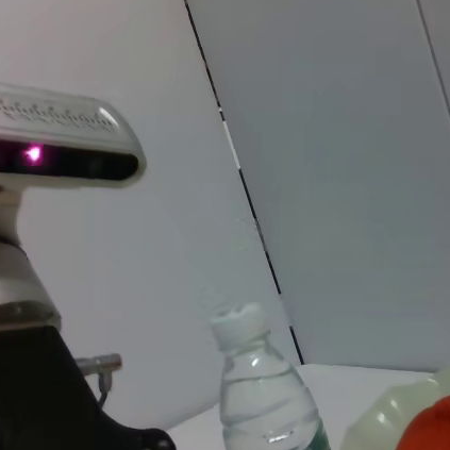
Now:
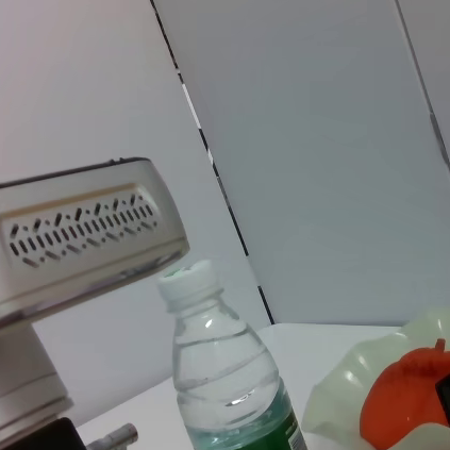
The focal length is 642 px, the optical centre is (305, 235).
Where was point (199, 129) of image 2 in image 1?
[239, 169]
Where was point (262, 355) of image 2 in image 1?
[303, 395]
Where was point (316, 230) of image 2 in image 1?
[349, 274]
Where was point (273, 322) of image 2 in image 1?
[304, 362]
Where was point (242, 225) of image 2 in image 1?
[276, 265]
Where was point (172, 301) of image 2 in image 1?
[224, 341]
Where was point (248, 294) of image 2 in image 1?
[283, 334]
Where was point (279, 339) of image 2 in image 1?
[312, 379]
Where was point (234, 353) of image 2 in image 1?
[278, 392]
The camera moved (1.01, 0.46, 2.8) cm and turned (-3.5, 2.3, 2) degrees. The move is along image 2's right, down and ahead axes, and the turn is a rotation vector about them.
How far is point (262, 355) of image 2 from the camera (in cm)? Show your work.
In image 1: (303, 395)
Lens distortion: small
Corrected for the turn = (303, 395) rotated by (3.5, -2.3, -2) degrees = (282, 354)
Disparity in x = 282 - 262 = 20 px
Pixels from centre = 282 - 305 = -23 px
Depth = (focal length × move right - pixels from centre × move ahead) / disparity = (642 × 1.01 - (-23) × 2.8) / 20 = (648.42 - (-64.4)) / 20 = 712.82 / 20 = 35.6 cm
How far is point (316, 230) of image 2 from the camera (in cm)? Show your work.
In image 1: (349, 274)
Lens distortion: small
Corrected for the turn = (349, 274) rotated by (3.5, -2.3, -2) degrees = (324, 234)
Disparity in x = 324 - 316 = 8 px, too small to triangulate
Depth ≈ 76.9 cm
